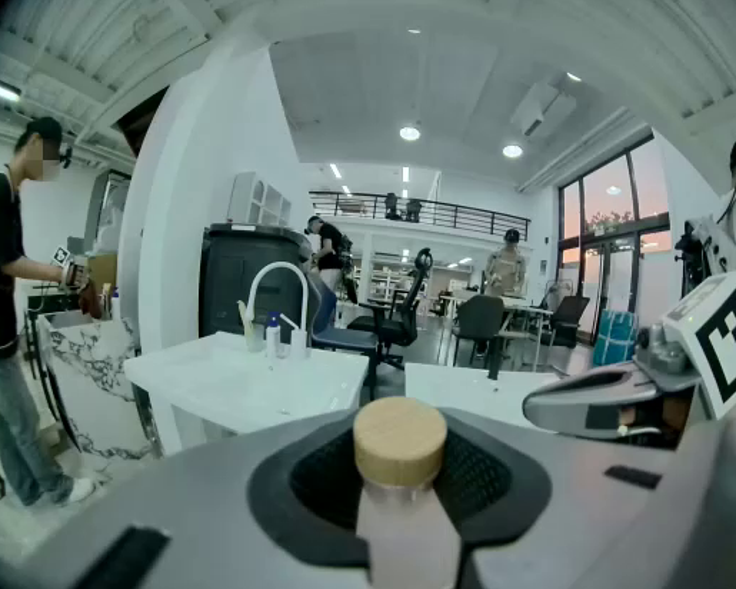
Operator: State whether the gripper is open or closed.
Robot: The gripper is closed around an object.
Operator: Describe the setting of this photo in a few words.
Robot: A bright indoor workspace with white walls
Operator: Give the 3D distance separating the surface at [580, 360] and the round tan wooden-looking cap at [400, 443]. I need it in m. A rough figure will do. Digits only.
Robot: 4.1
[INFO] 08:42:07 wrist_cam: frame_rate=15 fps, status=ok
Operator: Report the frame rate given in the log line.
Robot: The frame rate is 15 fps.
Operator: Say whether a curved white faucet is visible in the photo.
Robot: Yes, a curved white faucet is visible.
